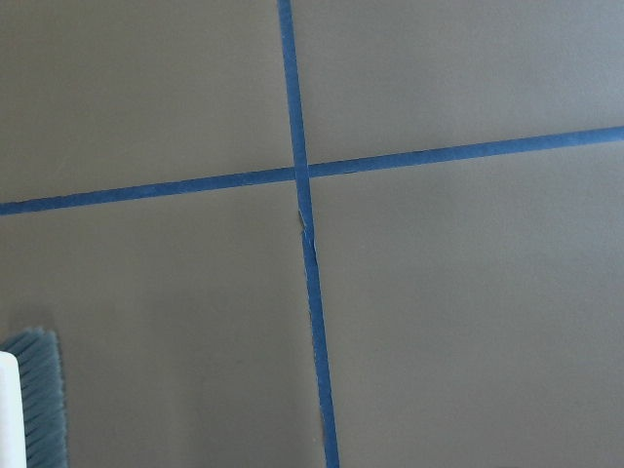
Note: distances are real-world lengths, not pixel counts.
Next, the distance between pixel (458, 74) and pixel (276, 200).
0.17 meters
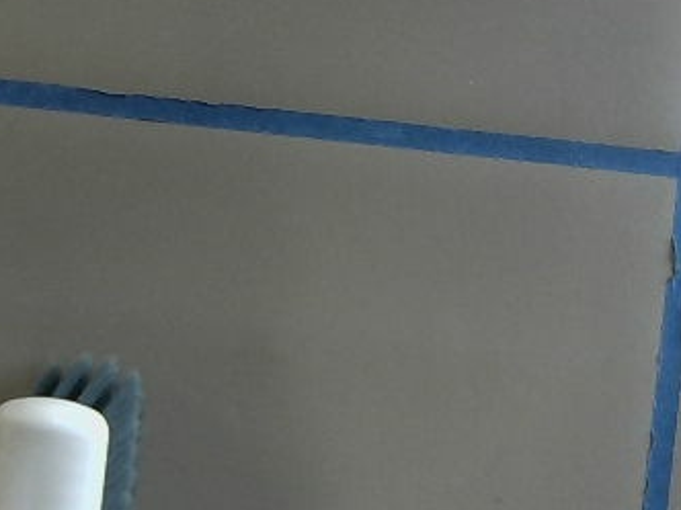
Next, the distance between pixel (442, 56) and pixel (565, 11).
0.05 meters
